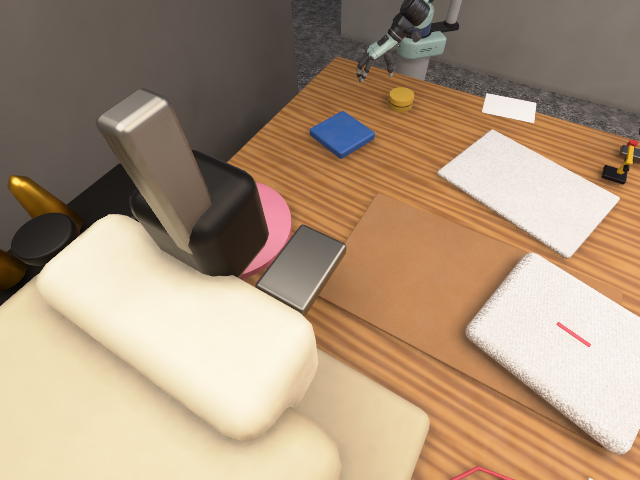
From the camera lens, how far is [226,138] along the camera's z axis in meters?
2.15

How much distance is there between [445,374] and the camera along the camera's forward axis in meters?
0.85

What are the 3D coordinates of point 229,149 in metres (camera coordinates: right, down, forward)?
(-0.582, -0.582, 2.222)

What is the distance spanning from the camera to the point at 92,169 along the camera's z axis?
58.41 inches

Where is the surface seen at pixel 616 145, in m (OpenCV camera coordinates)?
(1.100, -0.351, 1.283)

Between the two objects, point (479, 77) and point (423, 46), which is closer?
point (423, 46)

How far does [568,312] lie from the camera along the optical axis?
33.98 inches

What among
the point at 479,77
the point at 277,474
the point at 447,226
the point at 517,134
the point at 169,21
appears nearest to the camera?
the point at 277,474

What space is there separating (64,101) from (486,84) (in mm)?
2865

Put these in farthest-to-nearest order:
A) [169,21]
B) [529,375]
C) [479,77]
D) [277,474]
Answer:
1. [479,77]
2. [169,21]
3. [529,375]
4. [277,474]

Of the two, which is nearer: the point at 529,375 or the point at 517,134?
the point at 529,375

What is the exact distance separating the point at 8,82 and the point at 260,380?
1361 mm

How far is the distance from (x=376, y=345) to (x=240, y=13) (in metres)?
1.84

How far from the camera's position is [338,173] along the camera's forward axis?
1.24 metres

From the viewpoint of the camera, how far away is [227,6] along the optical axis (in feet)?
5.73

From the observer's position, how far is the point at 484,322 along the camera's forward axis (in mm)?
855

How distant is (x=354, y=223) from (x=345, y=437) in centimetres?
61.0

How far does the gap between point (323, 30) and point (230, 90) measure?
1.90 metres

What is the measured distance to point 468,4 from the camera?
2.60 metres

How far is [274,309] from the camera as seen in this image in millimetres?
448

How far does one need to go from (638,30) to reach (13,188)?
330.6cm

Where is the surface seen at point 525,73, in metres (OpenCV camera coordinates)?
(1.628, -1.319, 2.738)

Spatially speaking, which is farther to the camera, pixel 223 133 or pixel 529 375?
pixel 223 133
